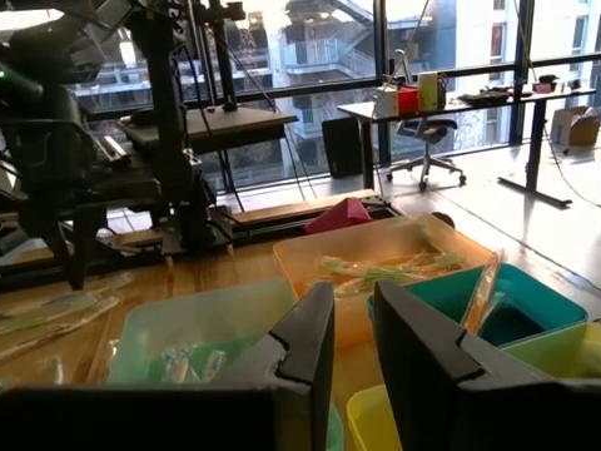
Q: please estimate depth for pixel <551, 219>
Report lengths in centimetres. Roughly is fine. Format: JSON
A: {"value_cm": 260}
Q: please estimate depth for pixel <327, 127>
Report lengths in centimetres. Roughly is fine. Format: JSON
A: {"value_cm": 342}
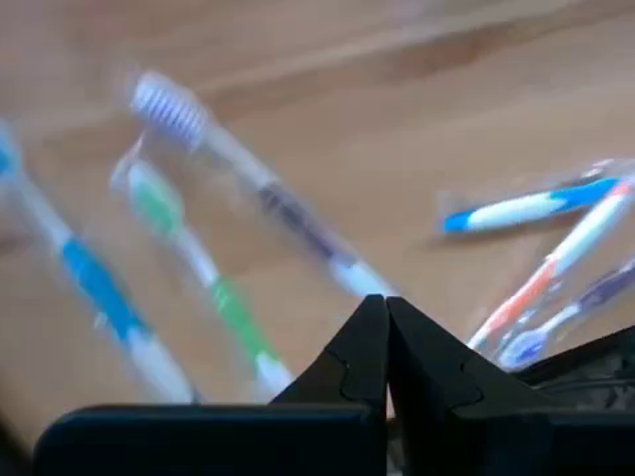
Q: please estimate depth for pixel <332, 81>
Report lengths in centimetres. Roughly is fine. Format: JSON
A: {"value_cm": 20}
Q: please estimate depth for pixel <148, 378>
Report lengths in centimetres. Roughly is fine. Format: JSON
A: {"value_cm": 24}
